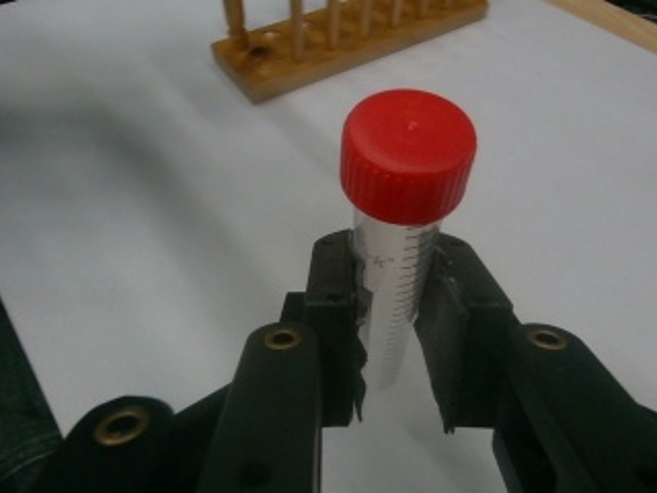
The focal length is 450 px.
Question: Say which is more distant from the camera: the surface at <79, 290> or the surface at <569, 354>.
Answer: The surface at <79, 290>

Question: Where along the depth axis is the surface at <157, 146>, counting from the camera? (Unit: cm)
Answer: 29.9 cm

Question: How far back from the lens is the surface at <534, 25>? (Unit: cm)
Answer: 39.5 cm

Question: So how far away from us is the surface at <510, 247> in this picture? (Unit: cm)
Answer: 25.4 cm

Question: Between the surface at <79, 290> and the surface at <157, 146>, how far is it? (Unit: cm)
Answer: 11.1 cm

Question: From this vantage point, how far off is the surface at <600, 194>? (Unit: cm)
Answer: 27.9 cm

